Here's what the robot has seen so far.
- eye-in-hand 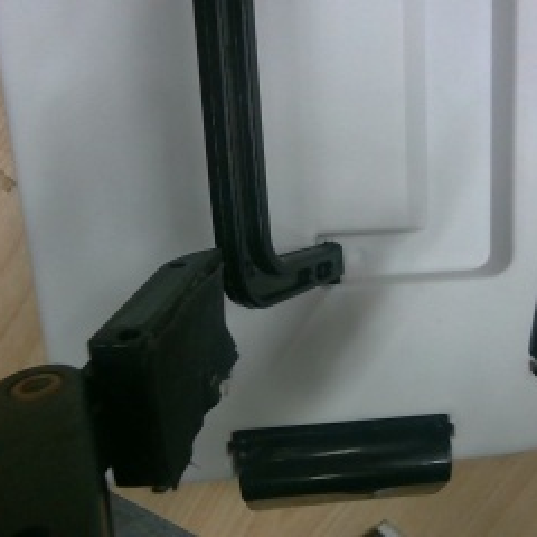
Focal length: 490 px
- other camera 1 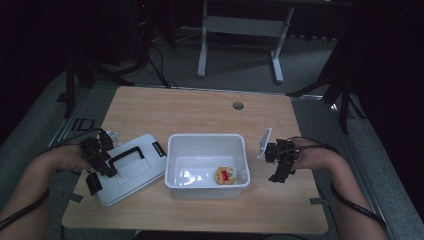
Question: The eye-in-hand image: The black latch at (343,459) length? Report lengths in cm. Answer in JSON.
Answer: {"answer_cm": 6.8}

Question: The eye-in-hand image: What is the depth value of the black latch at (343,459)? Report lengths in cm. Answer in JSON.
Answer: {"answer_cm": 15.0}

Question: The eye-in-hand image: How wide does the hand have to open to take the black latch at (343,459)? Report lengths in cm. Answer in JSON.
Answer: {"answer_cm": 2.4}

